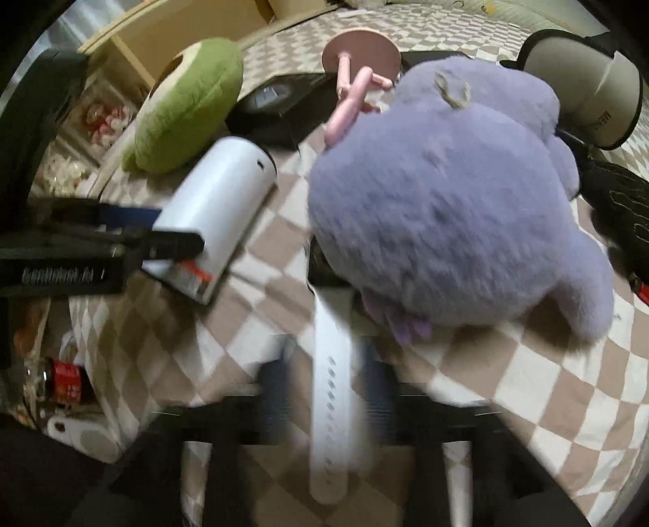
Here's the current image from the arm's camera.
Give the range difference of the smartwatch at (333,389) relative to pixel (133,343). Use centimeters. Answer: -4.4 centimeters.
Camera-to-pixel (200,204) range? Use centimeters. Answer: 14.1 centimeters.
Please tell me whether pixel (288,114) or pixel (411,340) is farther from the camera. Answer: Pixel (288,114).
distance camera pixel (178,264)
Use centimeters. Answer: 13.2 centimeters.
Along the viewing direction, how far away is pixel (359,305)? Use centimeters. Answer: 13.8 centimeters.
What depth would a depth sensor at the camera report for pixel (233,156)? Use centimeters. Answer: 15.3 centimeters.
